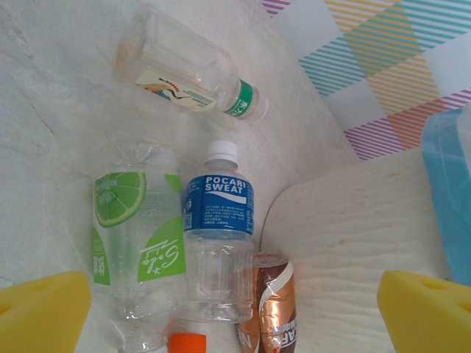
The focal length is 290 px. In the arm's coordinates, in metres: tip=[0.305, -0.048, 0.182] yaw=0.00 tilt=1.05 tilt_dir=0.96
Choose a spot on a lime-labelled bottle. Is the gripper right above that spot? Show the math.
Lime-labelled bottle: at (136, 243)
Where the gripper would land: (68, 281)
Error right in the picture ~ 0.020 m
Error up in the picture ~ 0.023 m
Picture right, in the arm's axes = (cos(yaw), sin(yaw)) = (cos(0.00), sin(0.00)) = (1.000, 0.000)
Picture up, in the arm's axes = (-sin(yaw), cos(yaw)) = (0.000, 1.000)
Move = error right * picture right + error up * picture up = 0.020 * (1.000, 0.000) + 0.023 * (0.000, 1.000) = (0.020, 0.023) m
Goal = tip + move = (0.305, -0.048) + (0.020, 0.023) = (0.325, -0.025) m
Distance to move = sqrt(0.020**2 + 0.023**2) = 0.030 m
Lined up (within 0.02 m)? 0.030 >= 0.02, so no
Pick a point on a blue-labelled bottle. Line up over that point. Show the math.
Blue-labelled bottle: at (218, 235)
Where the gripper would land: (68, 281)
Error right in the picture ~ 0.093 m
Error up in the picture ~ 0.035 m
Picture right, in the arm's axes = (cos(yaw), sin(yaw)) = (cos(0.00), sin(0.00)) = (1.000, 0.000)
Picture up, in the arm's axes = (-sin(yaw), cos(yaw)) = (0.000, 1.000)
Move = error right * picture right + error up * picture up = 0.093 * (1.000, 0.000) + 0.035 * (0.000, 1.000) = (0.093, 0.035) m
Goal = tip + move = (0.305, -0.048) + (0.093, 0.035) = (0.398, -0.013) m
Distance to move = sqrt(0.093**2 + 0.035**2) = 0.099 m
Lined up already (within 0.02 m)? 0.099 >= 0.02, so no
